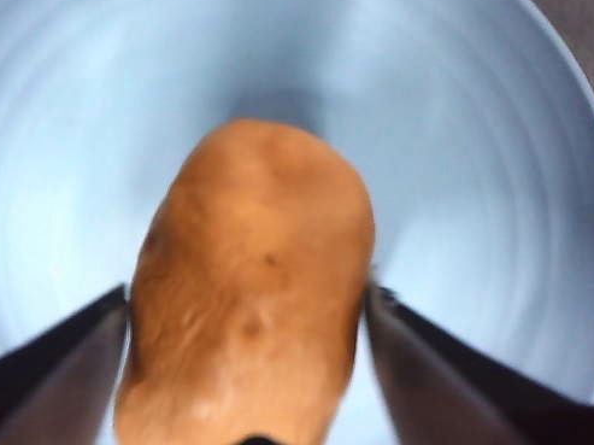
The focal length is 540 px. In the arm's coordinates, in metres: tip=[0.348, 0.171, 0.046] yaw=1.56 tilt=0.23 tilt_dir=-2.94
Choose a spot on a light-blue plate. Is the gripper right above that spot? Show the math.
Light-blue plate: pixel (10, 145)
Where the gripper would land: (248, 297)
Error right in the image: about -0.068 m
Error up in the image: about 0.035 m
Image right, in the arm's axes = (cos(yaw), sin(yaw)) = (cos(1.56), sin(1.56)) = (0.011, 1.000)
Image up, in the arm's axes = (-sin(yaw), cos(yaw)) = (-1.000, 0.011)
Move = error right * image right + error up * image up = -0.068 * (0.011, 1.000) + 0.035 * (-1.000, 0.011) = (-0.036, -0.068) m
New position = tip + move = (0.348, 0.171) + (-0.036, -0.068) = (0.312, 0.103) m
Distance to move = sqrt((-0.036)^2 + (-0.068)^2) = 0.077 m
Lined up (within 0.02 m)? 0.077 >= 0.02, so no
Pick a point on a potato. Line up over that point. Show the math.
Potato: pixel (247, 291)
Where the gripper would land: (248, 297)
Error right in the image: about 0.001 m
Error up in the image: about 0.011 m
Image right, in the arm's axes = (cos(yaw), sin(yaw)) = (cos(1.56), sin(1.56)) = (0.011, 1.000)
Image up, in the arm's axes = (-sin(yaw), cos(yaw)) = (-1.000, 0.011)
Move = error right * image right + error up * image up = 0.001 * (0.011, 1.000) + 0.011 * (-1.000, 0.011) = (-0.011, 0.001) m
New position = tip + move = (0.348, 0.171) + (-0.011, 0.001) = (0.337, 0.172) m
Distance to move = sqrt((-0.011)^2 + 0.001^2) = 0.011 m
Lined up already (within 0.02 m)? 0.011 < 0.02, so yes
